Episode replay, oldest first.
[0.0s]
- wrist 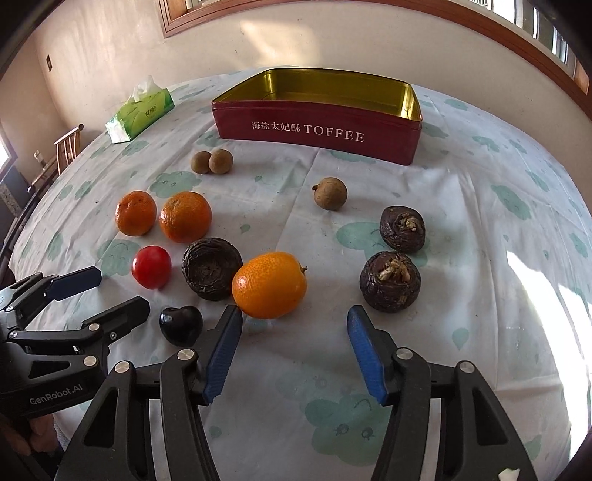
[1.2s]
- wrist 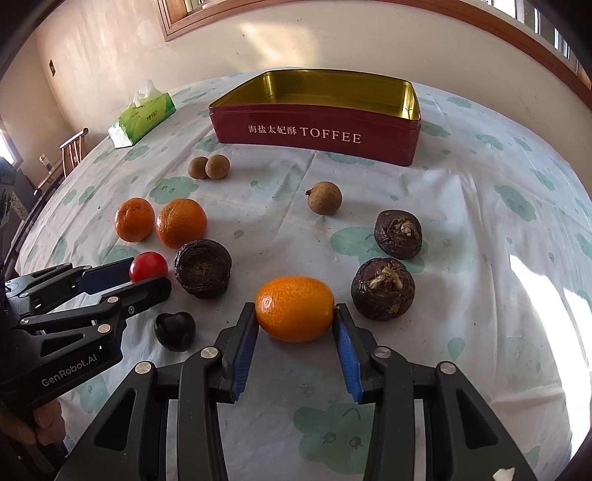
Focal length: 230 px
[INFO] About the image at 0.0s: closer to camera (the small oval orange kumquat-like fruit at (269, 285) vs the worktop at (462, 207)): small oval orange kumquat-like fruit
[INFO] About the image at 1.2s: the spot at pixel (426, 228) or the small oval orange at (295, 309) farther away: spot at pixel (426, 228)
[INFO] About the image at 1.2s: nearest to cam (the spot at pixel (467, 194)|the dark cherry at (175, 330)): dark cherry at (175, 330)
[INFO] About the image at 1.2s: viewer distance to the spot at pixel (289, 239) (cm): 16.1
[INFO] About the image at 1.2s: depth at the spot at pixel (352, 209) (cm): 17.0
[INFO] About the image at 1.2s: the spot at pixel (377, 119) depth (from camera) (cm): 16.7
